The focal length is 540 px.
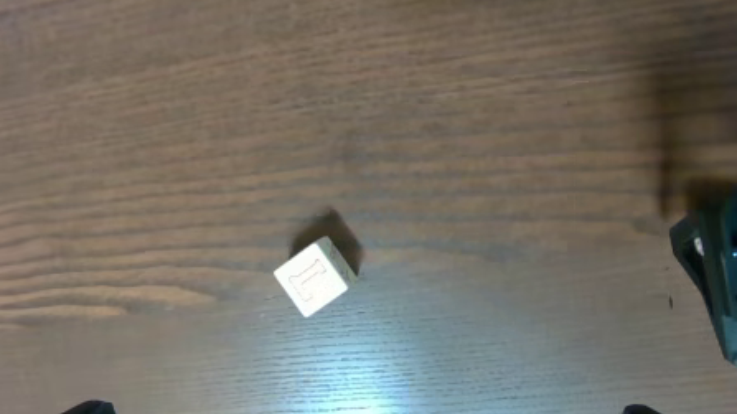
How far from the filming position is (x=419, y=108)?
0.298m

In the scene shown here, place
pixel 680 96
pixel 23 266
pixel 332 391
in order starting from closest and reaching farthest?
1. pixel 680 96
2. pixel 332 391
3. pixel 23 266

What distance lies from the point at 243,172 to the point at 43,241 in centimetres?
14.0

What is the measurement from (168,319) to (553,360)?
0.752ft

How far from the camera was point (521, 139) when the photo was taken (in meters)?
0.292

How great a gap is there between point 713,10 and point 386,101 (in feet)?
0.557

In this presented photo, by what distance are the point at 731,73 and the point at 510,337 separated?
0.578 feet

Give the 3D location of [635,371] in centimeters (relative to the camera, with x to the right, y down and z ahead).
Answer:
(14.7, 9.1, 29.0)

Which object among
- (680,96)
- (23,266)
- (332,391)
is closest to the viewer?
(680,96)

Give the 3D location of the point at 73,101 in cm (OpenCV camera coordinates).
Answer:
(-17.9, -6.4, 32.5)

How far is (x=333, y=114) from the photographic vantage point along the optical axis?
11.99 inches

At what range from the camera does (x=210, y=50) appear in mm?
312

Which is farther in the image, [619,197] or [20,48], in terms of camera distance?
[20,48]

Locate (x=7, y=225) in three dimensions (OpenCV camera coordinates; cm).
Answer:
(-23.1, 1.2, 33.6)

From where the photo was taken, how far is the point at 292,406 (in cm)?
31.7

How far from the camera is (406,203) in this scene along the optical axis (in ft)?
0.989

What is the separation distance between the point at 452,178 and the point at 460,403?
5.08 inches

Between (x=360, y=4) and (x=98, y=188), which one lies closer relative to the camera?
(x=360, y=4)

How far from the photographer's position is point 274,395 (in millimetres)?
319

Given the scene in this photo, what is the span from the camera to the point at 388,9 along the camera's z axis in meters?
0.298

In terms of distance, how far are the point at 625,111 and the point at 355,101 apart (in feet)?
0.469

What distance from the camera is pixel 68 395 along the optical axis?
33.7 centimetres

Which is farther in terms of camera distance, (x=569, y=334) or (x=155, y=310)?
(x=155, y=310)
